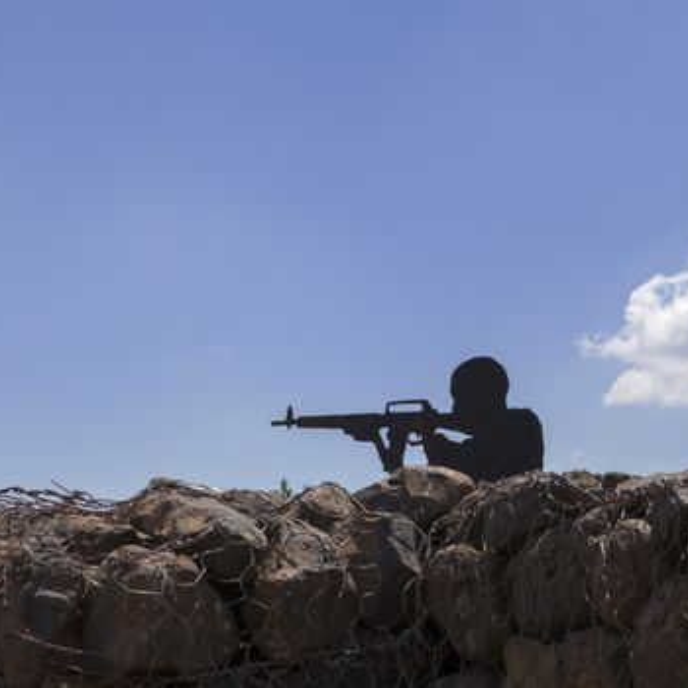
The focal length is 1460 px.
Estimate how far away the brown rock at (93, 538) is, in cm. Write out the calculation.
Edge pixels: (61, 538), (139, 538)
Physical span ≈ 23.1 cm
Span in pixels = 139 - 61 = 78 px
Distance = focal length · physical span / span in pixels = 1460 · 23.1 / 78 = 432.4 cm
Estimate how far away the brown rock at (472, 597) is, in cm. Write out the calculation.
Edge pixels: (455, 544), (477, 664)
Physical span ≈ 32.8 cm
Span in pixels = √((477 - 455)² + (664 - 544)²) = 122 px
Distance = focal length · physical span / span in pixels = 1460 · 32.8 / 122 = 392.5 cm
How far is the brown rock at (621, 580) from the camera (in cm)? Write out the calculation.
Edge pixels: (622, 519), (619, 628)
Physical span ≈ 25.8 cm
Span in pixels = √((622 - 619)² + (628 - 519)²) = 109 px
Distance = focal length · physical span / span in pixels = 1460 · 25.8 / 109 = 345.6 cm
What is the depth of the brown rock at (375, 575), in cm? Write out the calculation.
Edge pixels: (377, 511), (377, 626)
Physical span ≈ 32.9 cm
Span in pixels = 626 - 511 = 115 px
Distance = focal length · physical span / span in pixels = 1460 · 32.9 / 115 = 417.7 cm
